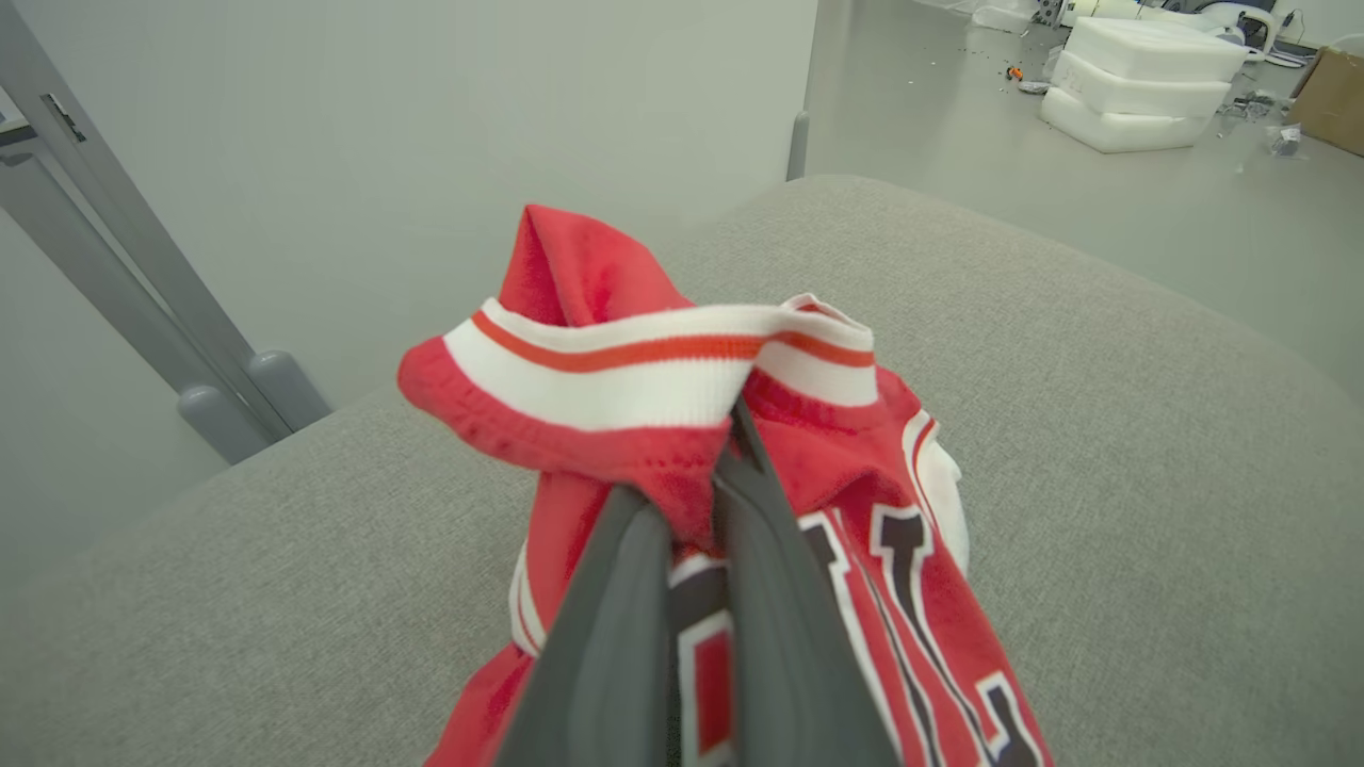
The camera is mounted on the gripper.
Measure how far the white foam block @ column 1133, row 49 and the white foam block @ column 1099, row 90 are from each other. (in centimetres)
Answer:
Looks like 17.3 centimeters.
